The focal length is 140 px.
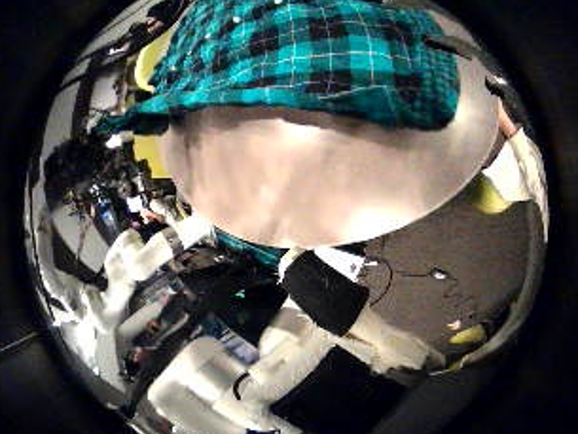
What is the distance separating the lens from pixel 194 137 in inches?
9.73

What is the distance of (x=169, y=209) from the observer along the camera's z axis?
3.923 feet

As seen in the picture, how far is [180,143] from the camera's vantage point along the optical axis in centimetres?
28.0

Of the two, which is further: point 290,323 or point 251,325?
point 251,325

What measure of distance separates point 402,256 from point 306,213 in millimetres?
1060

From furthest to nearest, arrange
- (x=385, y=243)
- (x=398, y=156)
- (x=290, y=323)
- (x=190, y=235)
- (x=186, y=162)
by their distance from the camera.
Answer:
(x=385, y=243), (x=190, y=235), (x=186, y=162), (x=290, y=323), (x=398, y=156)

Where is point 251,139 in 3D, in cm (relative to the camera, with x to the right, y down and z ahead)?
(-5.5, -11.3, 18.8)

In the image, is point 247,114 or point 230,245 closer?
point 247,114

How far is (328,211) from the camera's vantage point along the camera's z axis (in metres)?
0.180

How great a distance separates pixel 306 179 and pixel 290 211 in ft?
0.179

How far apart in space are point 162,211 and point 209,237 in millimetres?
1171

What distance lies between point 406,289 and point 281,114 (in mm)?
1442

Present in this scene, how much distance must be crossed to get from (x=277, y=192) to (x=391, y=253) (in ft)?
3.449

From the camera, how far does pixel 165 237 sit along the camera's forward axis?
0.354 meters

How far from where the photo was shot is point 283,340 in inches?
6.36

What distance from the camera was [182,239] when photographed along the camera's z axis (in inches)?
15.47

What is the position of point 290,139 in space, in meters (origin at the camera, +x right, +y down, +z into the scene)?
(0.003, -0.095, 0.162)

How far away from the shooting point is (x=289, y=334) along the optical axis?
0.551 ft

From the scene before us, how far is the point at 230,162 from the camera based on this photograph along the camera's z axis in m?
0.226

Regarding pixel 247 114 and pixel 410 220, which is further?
pixel 247 114

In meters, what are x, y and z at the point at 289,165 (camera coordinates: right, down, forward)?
(0.000, -0.066, 0.179)

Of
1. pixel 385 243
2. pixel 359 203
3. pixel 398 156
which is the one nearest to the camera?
pixel 398 156

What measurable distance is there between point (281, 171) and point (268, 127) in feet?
0.202
